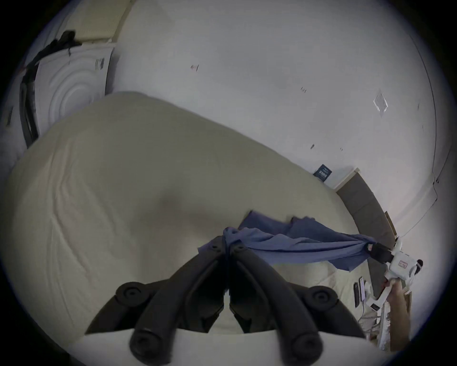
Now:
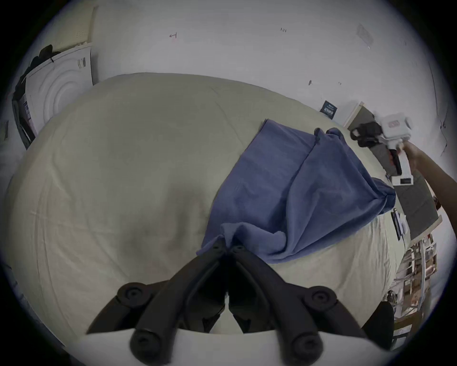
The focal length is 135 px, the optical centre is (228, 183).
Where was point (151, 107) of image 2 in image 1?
[148, 174]
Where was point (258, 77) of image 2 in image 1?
[264, 132]
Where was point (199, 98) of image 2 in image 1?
[196, 168]
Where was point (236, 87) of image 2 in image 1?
[238, 145]
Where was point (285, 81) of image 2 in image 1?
[288, 141]
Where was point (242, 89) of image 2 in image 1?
[243, 150]
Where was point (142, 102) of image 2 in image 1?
[142, 161]
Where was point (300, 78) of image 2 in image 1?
[304, 140]
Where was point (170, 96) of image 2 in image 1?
[169, 159]
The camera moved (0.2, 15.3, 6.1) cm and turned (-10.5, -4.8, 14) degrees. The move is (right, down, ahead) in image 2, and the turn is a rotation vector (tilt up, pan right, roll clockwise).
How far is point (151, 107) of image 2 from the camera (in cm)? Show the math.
In image 1: (148, 174)
Lens distortion: too large to triangulate
Depth ≈ 26.2 cm
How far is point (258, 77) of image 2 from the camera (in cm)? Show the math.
In image 1: (264, 132)
Lens distortion: too large to triangulate
Depth ≈ 70.1 cm
